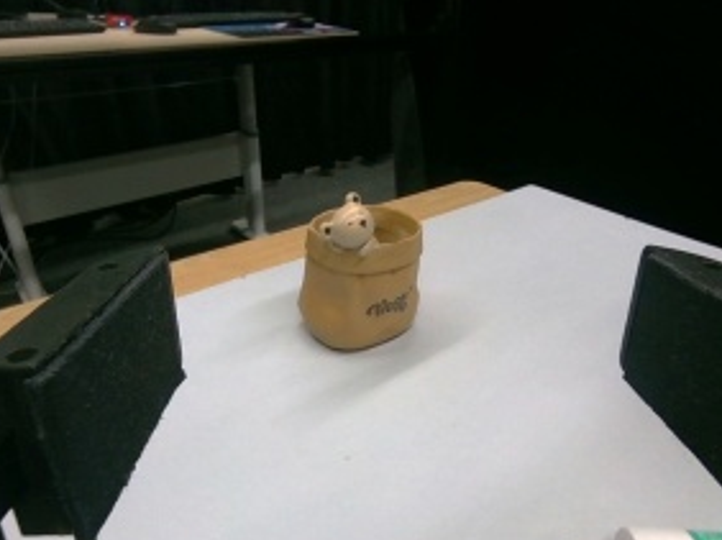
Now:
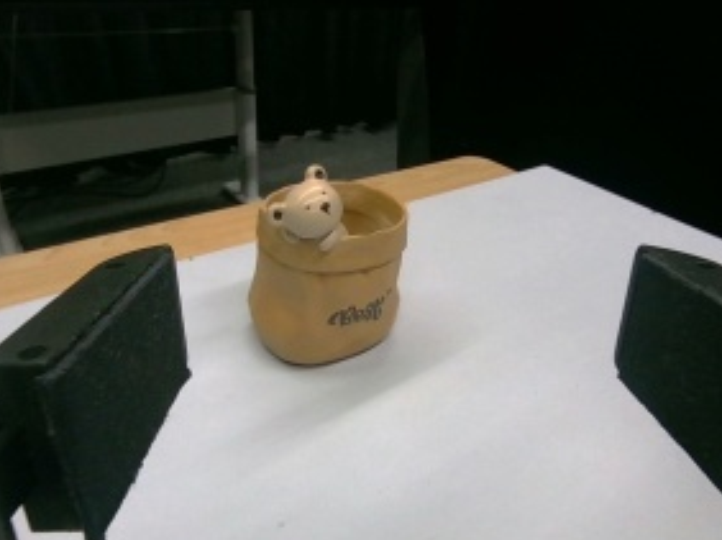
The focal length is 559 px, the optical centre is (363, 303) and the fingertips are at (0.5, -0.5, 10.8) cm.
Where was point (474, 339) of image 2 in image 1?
[481, 324]
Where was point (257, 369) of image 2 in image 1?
[308, 356]
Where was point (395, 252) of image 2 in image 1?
[415, 256]
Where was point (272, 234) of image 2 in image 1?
[321, 246]
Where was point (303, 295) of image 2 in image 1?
[346, 293]
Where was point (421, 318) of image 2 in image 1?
[435, 311]
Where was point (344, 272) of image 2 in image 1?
[377, 273]
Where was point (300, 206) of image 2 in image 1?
[344, 223]
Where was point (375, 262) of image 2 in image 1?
[400, 264]
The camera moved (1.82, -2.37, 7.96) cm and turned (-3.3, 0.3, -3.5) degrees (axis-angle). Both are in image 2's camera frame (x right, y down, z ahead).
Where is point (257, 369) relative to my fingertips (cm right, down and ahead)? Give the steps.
In image 1: (308, 356)
Lens distortion: small
Without the rotation = (308, 356) rotated by (3.3, -0.3, 3.5) degrees = (303, 320)
Disparity in y = 320 - 369 = -49 px
Pixels from centre = 320 - 303 = 17 px
Depth = (focal length * move down - pixels from centre * move ahead) / disparity = (559 * (-2.37) - 17 * 7.96) / (-49) = (-1324.83 - 135.32) / (-49) = -1460.15 / (-49) = 29.8 cm
Right of the camera = (x - centre x) * depth / focal length = (257 - 363) * 29.8 / 559 = -5.7 cm
Down from the camera = (y - centre y) * depth / focal length = (369 - 303) * 29.8 / 559 = 3.5 cm
From the fingertips = (right, down, depth) - fingertips = (-5.7, 3.5, 29.8) - (0.5, -0.5, 10.8) = (-6.2, 4.0, 19.0) cm
Between the fingers? no
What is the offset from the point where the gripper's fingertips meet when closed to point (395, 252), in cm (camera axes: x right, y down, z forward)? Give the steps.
In image 1: (415, 256)
Lens distortion: small
Without the rotation = (415, 256) rotated by (3.3, -0.3, 3.5) degrees = (416, 227)
Disparity in y = 227 - 252 = -25 px
Pixels from centre = 227 - 303 = -76 px
Depth = (focal length * move down - pixels from centre * move ahead) / disparity = (559 * (-2.37) - (-76) * 7.96) / (-25) = (-1324.83 - (-604.96)) / (-25) = -719.87 / (-25) = 28.8 cm
Right of the camera = (x - centre x) * depth / focal length = (395 - 363) * 28.8 / 559 = 1.6 cm
Down from the camera = (y - centre y) * depth / focal length = (252 - 303) * 28.8 / 559 = -2.6 cm
From the fingertips = (right, down, depth) - fingertips = (1.6, -2.6, 28.8) - (0.5, -0.5, 10.8) = (1.1, -2.1, 18.0) cm
Between the fingers? no
